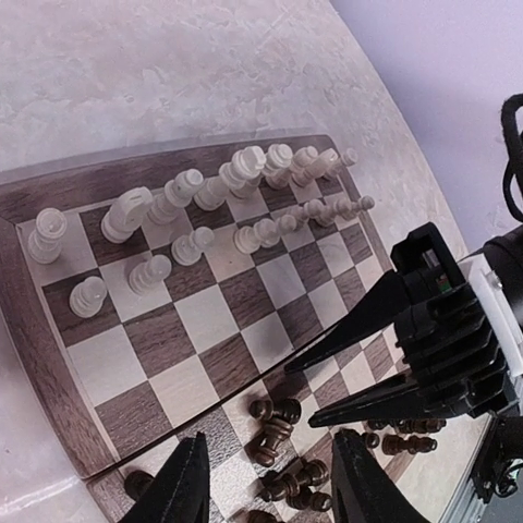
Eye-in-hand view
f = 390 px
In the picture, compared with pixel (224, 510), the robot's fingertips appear higher.
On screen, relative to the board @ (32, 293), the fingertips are lower.
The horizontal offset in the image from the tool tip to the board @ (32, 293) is 10.6 centimetres to the left.
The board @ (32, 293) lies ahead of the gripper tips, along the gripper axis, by 6.9 centimetres.
